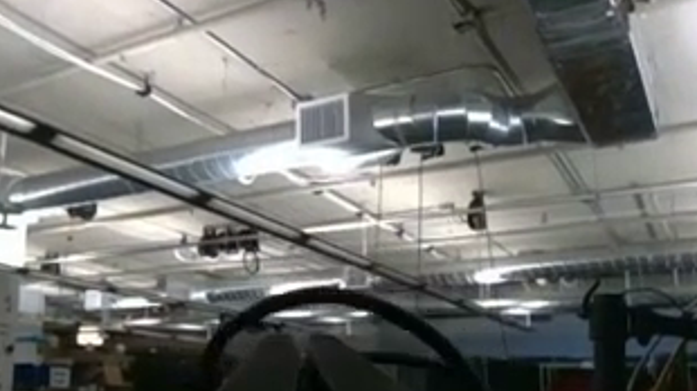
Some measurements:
### The surface at x=104, y=268: less than 10 m from camera?
Yes.

### Checking: how far is the surface at x=104, y=268 from the surface at x=426, y=126 (m)? Roughly is fine. Digits only.
2.7

### How far away from the viewer does the surface at x=592, y=64 sit (m)? Roughly is fine. Digits only.
3.0

### Work out whether the surface at x=426, y=126 or the surface at x=252, y=270 is the more distant one.
surface at x=252, y=270

### Estimate depth: the surface at x=551, y=239. Report lengths in m. Roughly is fine. Digits only.
5.1

